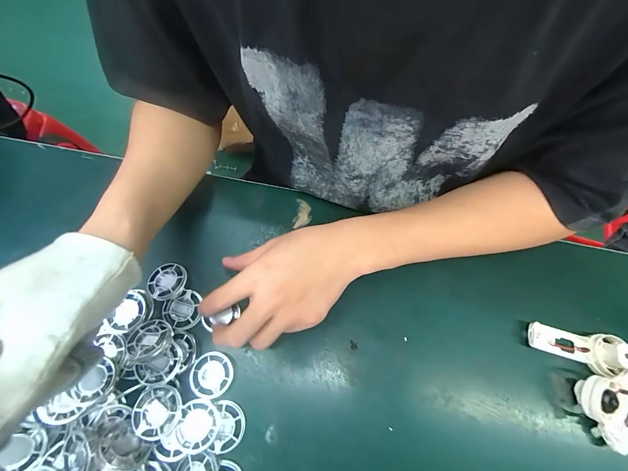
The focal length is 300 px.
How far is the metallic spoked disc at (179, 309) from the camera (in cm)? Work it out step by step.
Opposite edges: (185, 289), (185, 330)
Actual size ≈ 4.1 cm
Size in the image = 330 - 289 = 41 px
Depth = focal length · actual size / size in the image = 300 · 4.1 / 41 = 30.0 cm
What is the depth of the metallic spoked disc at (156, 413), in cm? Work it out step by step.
Opposite edges: (155, 386), (155, 441)
Actual size ≈ 4.6 cm
Size in the image = 441 - 386 = 55 px
Depth = focal length · actual size / size in the image = 300 · 4.6 / 55 = 25.1 cm
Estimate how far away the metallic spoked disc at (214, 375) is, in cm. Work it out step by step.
Opposite edges: (211, 351), (211, 399)
Actual size ≈ 4.4 cm
Size in the image = 399 - 351 = 48 px
Depth = focal length · actual size / size in the image = 300 · 4.4 / 48 = 27.5 cm
